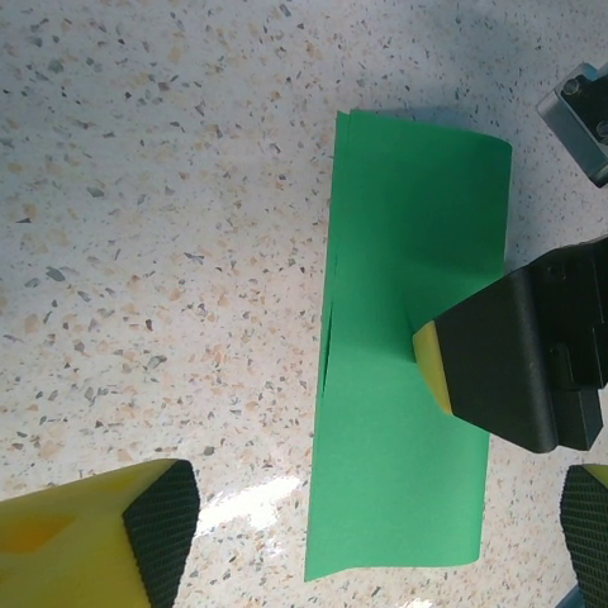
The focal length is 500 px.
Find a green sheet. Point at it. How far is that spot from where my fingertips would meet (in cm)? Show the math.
Where the fingertips would meet: at (379, 484), depth ≈ 9.3 cm
Green sheet: at (418, 208), depth ≈ 22.4 cm
Ahead = object depth − fingertip depth = 22.4 − 9.3 = 13.1 cm
Right of the fingertips ≈ 2.0 cm
Down from the fingertips ≈ -7.7 cm
Distance = √(ahead² + right² + down²) = √(13.1² + 2.0² + (-7.7)²) = 15.3 cm
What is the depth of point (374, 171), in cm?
20.9
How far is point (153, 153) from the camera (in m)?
0.15
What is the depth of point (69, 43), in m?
0.14
